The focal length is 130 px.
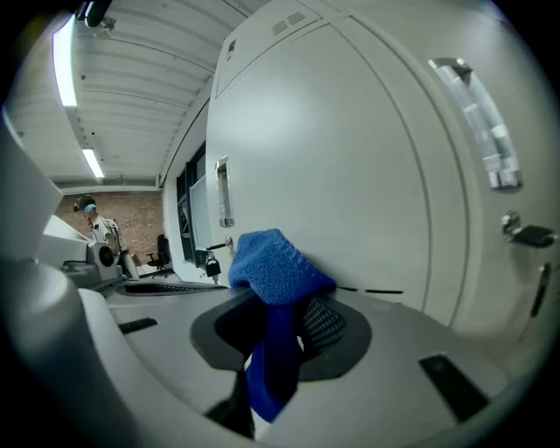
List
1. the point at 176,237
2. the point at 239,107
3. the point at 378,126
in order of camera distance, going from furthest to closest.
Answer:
the point at 176,237
the point at 239,107
the point at 378,126

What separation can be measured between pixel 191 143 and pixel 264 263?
2784mm

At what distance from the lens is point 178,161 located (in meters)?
2.33

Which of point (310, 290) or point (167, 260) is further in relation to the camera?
point (167, 260)

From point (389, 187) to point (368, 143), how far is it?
37 mm

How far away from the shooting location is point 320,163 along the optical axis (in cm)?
10.5

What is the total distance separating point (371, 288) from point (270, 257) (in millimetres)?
84

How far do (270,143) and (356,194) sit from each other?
103 millimetres

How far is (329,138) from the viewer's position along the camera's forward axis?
0.10 meters

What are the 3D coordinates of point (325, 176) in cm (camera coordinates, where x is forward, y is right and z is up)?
(10.3, 3.6, 3.5)

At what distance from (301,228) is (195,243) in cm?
299.7

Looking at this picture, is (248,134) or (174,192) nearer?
(248,134)

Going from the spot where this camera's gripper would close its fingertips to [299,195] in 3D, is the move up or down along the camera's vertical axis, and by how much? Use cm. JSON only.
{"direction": "up", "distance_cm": 7.4}

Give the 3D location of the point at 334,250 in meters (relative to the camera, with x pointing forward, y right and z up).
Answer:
(0.104, 0.044, -0.026)

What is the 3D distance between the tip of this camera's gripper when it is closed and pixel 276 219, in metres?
0.06

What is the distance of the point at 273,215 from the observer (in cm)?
13.9

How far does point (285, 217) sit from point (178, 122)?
9.030 feet

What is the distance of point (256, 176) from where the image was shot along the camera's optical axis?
0.491 ft

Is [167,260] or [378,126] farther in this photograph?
[167,260]

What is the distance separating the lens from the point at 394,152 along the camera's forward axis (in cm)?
7.1

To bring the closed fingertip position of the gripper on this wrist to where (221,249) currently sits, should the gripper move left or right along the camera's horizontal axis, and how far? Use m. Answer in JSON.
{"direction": "left", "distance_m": 0.096}

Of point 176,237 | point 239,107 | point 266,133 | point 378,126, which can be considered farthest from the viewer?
point 176,237

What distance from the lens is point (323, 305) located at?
6.6 cm

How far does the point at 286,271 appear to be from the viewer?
81 millimetres

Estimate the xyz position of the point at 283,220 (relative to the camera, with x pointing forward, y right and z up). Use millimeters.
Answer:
(132, 2, -2)

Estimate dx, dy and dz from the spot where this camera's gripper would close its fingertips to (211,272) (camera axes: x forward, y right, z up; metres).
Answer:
(0.068, -0.098, -0.027)

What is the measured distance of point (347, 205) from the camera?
9.5 cm
